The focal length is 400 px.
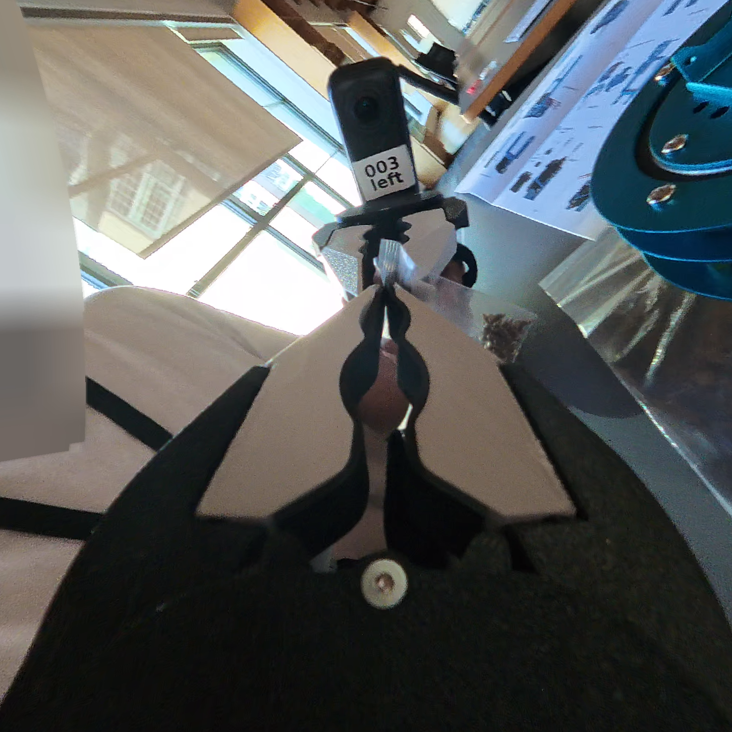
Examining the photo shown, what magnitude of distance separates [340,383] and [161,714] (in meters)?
0.06

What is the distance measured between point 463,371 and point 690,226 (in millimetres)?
62

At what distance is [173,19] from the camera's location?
3.08 m

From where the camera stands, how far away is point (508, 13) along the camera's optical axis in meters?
1.50

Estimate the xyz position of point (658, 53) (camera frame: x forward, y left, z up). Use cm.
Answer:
(28.9, -24.0, 25.6)

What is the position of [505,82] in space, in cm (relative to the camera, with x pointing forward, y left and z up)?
(87.5, -33.5, 67.9)

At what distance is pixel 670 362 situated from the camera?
0.15m

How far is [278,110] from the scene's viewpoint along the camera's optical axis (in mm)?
4181

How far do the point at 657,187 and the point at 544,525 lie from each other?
0.10 meters

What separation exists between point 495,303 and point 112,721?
0.12 meters

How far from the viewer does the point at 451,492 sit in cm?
6.9

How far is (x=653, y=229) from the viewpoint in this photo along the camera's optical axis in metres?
0.09

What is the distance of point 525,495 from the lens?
6.7 cm

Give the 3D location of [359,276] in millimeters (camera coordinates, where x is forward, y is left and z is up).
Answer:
(160, 2, 37)

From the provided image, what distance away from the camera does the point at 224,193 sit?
241.3cm

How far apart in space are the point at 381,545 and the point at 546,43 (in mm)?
1102

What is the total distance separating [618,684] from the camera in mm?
45

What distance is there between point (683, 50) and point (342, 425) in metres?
0.14
